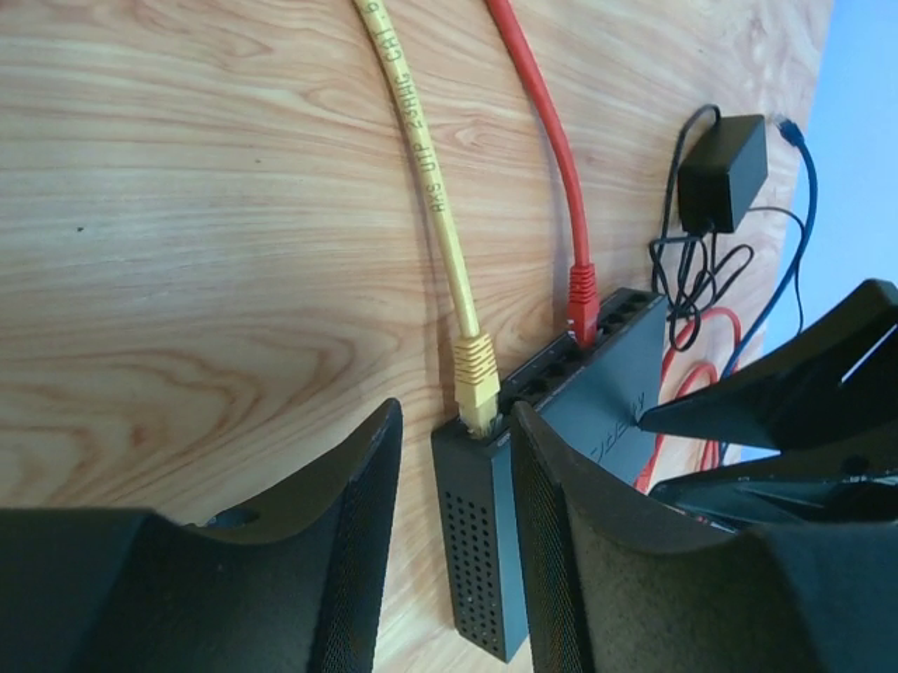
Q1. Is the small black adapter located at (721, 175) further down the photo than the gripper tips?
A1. No.

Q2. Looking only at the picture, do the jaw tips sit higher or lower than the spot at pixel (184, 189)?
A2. The jaw tips are lower in the picture.

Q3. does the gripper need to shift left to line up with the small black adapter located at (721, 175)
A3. No

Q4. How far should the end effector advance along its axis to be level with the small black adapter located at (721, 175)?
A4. 0.193 m more.

